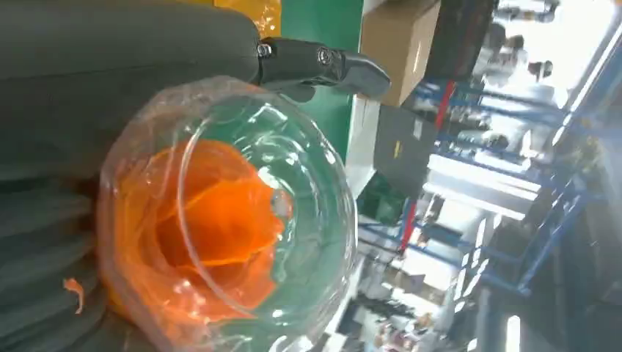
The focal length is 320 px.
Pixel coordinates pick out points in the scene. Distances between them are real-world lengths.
From the spot at pixel [390, 224] to the spot at pixel [380, 31] it is 1.9 m.
Of the spot at pixel [393, 202] and the spot at pixel [350, 43], the shallower in depth is the spot at pixel [350, 43].
Along the camera's viewing axis, the spot at pixel [390, 224] is 2.5 m out.
The spot at pixel [350, 43] and the spot at pixel [393, 202] are 1.9 m apart.
From the viewpoint of this photo, the spot at pixel [380, 31] is 0.7 m away.
